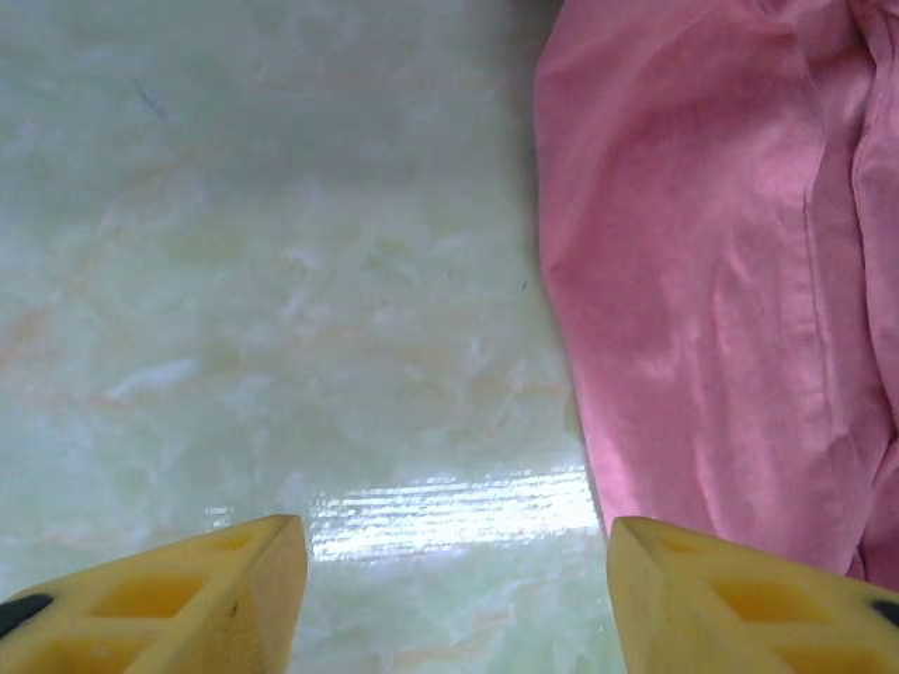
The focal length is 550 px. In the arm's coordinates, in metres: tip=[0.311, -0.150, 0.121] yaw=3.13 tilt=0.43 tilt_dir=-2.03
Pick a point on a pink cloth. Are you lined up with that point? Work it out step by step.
Pink cloth: at (719, 136)
Going straight down, the gripper lands at: (398, 383)
Gap right in the picture ≈ 0.119 m
Gap up in the picture ≈ 0.091 m
Picture right, in the arm's axes = (cos(yaw), sin(yaw)) = (cos(3.13), sin(3.13)) = (-1.000, 0.012)
Picture up, in the arm's axes = (-sin(yaw), cos(yaw)) = (-0.012, -1.000)
Move = gap right × picture right + gap up × picture up = 0.119 × (-1.000, 0.012) + 0.091 × (-0.012, -1.000) = (-0.120, -0.090) m
New position = tip + move = (0.311, -0.150) + (-0.120, -0.090) = (0.191, -0.240) m
Length of the move = √((-0.120)² + (-0.090)²) = 0.150 m
Lined up (within 0.02 m)? 0.150 ≥ 0.02, so no
